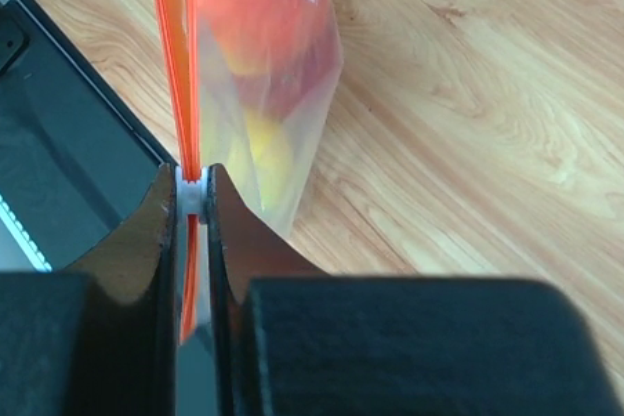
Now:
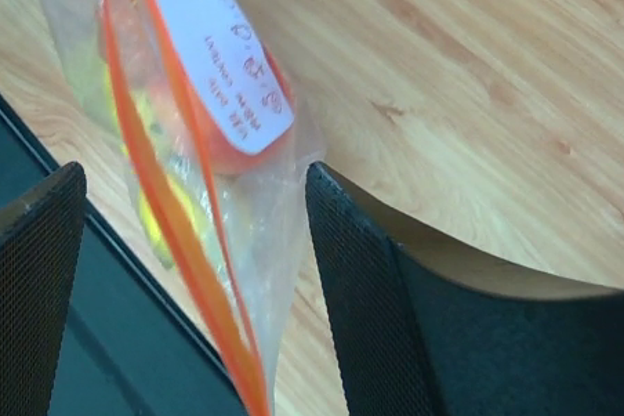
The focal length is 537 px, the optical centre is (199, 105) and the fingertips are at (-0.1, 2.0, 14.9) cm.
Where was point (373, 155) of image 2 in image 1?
[431, 60]
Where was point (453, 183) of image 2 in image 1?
[521, 84]
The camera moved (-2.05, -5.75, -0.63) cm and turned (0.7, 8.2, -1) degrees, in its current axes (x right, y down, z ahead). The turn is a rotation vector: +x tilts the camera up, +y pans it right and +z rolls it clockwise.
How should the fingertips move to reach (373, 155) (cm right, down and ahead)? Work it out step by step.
Same point in image 1: (431, 60)
Lens distortion: small
Corrected for the turn = (431, 60) rotated by (-0.7, -8.2, 1) degrees = (345, 72)
Disparity in y = 72 - 155 = -83 px
Pixels from centre = 72 - 105 = -33 px
Depth = (focal length · move down - pixels from centre · move ahead) / disparity = (537 · (-5.75) - (-33) · (-0.63)) / (-83) = (-3087.75 - 20.79) / (-83) = -3108.54 / (-83) = 37.5 cm
Right of the camera = (x - centre x) · depth / focal length = (373 - 199) · 37.5 / 537 = 12.2 cm
Down from the camera = (y - centre y) · depth / focal length = (155 - 105) · 37.5 / 537 = 3.5 cm
Offset = (right, down, depth) - fingertips = (12.2, 3.5, 37.5) - (-0.1, 2.0, 14.9) = (12.3, 1.5, 22.6) cm
Between the fingers? no
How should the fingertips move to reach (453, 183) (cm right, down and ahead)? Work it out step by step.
Same point in image 1: (521, 84)
Lens distortion: small
Corrected for the turn = (521, 84) rotated by (-0.7, -8.2, 1) degrees = (424, 96)
Disparity in y = 96 - 183 = -87 px
Pixels from centre = 96 - 105 = -9 px
Depth = (focal length · move down - pixels from centre · move ahead) / disparity = (537 · (-5.75) - (-9) · (-0.63)) / (-87) = (-3087.75 - 5.67) / (-87) = -3093.42 / (-87) = 35.6 cm
Right of the camera ≈ 17.0 cm
Down from the camera ≈ 5.2 cm
Offset = (right, down, depth) - fingertips = (17.0, 5.2, 35.6) - (-0.1, 2.0, 14.9) = (17.1, 3.2, 20.7) cm
Between the fingers? no
